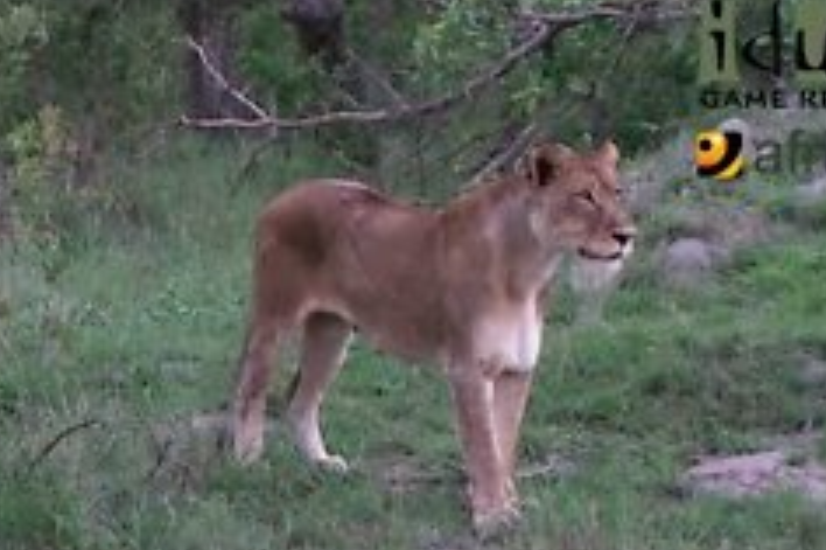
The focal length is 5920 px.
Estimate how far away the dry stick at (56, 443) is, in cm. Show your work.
Edges: (25, 464), (99, 417)
True span ≈ 25.0 cm
Apparent span = √((99 - 25)² + (464 - 417)²) = 88 px
Depth = focal length × true span / apparent span = 5920 × 25.0 / 88 = 1681.8 cm
